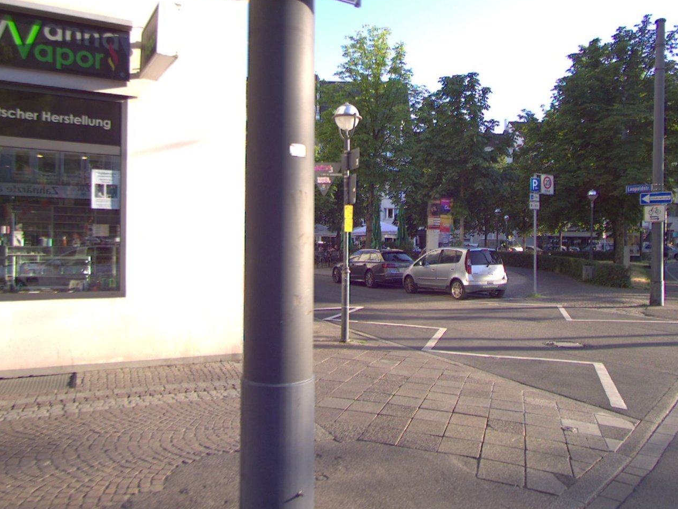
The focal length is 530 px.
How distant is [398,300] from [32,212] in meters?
9.20

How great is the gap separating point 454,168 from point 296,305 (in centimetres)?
886

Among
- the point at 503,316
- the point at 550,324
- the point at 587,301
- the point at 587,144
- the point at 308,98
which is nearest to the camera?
the point at 308,98

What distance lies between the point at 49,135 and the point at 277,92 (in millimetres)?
4207

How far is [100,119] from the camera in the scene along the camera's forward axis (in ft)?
19.3

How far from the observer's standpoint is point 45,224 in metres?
10.9

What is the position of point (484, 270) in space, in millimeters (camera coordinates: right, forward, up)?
(4228, 15438, -443)

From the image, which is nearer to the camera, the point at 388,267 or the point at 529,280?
the point at 388,267

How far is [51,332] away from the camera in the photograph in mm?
5679

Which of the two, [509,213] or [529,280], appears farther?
[509,213]

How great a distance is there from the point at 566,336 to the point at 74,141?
27.4ft

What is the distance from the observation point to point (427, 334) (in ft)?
30.5

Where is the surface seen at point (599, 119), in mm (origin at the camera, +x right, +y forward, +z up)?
(11752, 23885, 5836)

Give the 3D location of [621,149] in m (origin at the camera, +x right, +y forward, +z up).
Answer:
(11.78, 22.18, 4.22)

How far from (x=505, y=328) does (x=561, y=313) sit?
2887 mm

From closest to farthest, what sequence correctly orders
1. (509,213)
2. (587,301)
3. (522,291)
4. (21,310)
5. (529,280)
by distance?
(21,310)
(587,301)
(522,291)
(529,280)
(509,213)

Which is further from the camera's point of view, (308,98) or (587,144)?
(587,144)

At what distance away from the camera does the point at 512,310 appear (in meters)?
12.9

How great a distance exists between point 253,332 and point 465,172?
46.0ft

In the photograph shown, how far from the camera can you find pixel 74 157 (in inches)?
254

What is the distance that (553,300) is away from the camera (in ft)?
49.9

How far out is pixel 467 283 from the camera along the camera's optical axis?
15316 millimetres

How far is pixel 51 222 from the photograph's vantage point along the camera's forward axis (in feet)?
34.9
